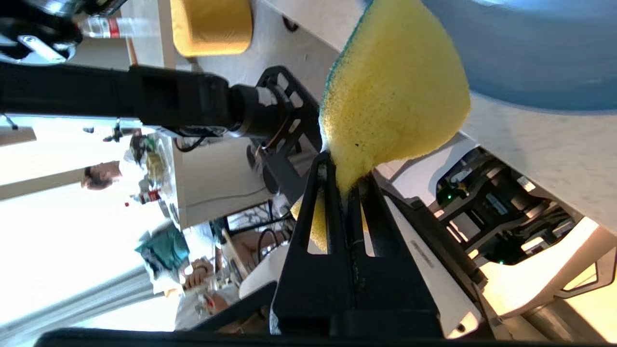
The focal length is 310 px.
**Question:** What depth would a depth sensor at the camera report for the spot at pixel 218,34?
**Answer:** The estimated depth of the spot at pixel 218,34 from the camera is 2.04 m.

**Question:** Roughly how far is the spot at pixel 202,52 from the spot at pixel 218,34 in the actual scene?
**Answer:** From the spot at pixel 202,52 to the spot at pixel 218,34 it is 0.17 m.

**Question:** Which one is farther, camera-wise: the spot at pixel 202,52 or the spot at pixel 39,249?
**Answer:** In this photo, of the spot at pixel 202,52 and the spot at pixel 39,249, the more distant one is the spot at pixel 39,249.

